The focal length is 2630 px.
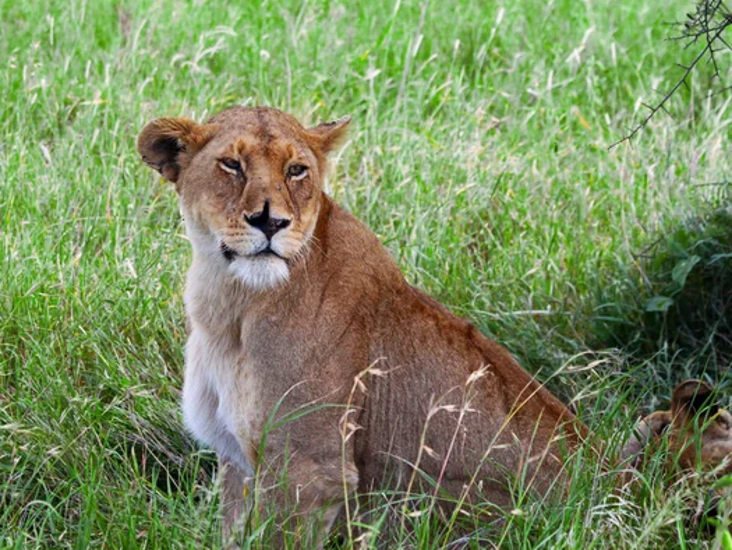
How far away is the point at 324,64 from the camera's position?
553 inches

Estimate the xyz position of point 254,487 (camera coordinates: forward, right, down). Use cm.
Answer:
(725, -31, 59)

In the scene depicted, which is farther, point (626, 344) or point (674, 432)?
point (626, 344)

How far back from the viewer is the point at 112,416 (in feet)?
29.4

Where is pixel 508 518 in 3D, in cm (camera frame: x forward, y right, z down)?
(735, 40, 68)

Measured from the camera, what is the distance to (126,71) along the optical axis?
13327mm

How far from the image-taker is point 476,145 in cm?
1272

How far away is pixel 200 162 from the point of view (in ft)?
24.7

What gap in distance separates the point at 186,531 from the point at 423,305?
1.31 metres

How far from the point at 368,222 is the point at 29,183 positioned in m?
1.50

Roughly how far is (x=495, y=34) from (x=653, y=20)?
1.46 m

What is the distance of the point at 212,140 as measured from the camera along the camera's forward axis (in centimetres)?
758

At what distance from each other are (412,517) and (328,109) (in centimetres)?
622

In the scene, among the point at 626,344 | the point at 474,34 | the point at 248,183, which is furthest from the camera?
the point at 474,34

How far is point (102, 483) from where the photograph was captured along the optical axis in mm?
7754

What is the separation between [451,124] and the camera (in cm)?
1333

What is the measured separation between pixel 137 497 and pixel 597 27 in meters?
8.56

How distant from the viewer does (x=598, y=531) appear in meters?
6.99

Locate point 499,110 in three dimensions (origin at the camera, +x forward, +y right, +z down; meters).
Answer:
(14.13, 0.72, -0.88)

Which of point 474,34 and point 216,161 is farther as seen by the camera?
point 474,34

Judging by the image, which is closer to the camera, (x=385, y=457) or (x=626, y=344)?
(x=385, y=457)

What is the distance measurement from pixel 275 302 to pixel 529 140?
6003 millimetres

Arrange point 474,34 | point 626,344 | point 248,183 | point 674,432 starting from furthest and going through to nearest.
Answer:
point 474,34 > point 626,344 > point 674,432 > point 248,183
